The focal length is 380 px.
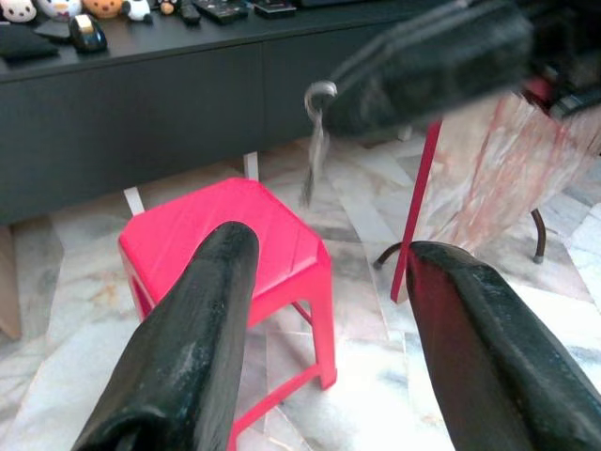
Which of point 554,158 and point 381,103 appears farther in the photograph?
point 554,158

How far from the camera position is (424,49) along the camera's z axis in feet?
0.342

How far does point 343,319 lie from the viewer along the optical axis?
1.011 m

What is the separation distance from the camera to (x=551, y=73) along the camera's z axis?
10.3 centimetres

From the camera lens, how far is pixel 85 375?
88.5 cm

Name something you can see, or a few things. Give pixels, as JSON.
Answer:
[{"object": "keys", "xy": [316, 141]}]

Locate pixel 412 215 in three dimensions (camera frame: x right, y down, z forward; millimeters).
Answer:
(178, -13, 623)

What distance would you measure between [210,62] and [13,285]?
2.599 ft

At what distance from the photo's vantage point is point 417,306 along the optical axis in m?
0.099

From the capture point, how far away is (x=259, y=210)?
66.3 cm

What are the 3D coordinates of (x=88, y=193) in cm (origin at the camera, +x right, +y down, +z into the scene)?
(-55.0, -7.7, 97.7)

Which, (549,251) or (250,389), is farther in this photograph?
(549,251)

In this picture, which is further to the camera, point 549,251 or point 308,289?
point 549,251

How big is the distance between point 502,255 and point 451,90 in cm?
125.1

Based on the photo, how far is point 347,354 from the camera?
94.0cm

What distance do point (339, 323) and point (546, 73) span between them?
37.32 inches

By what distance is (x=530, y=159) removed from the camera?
0.751 m

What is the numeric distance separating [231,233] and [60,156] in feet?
3.222
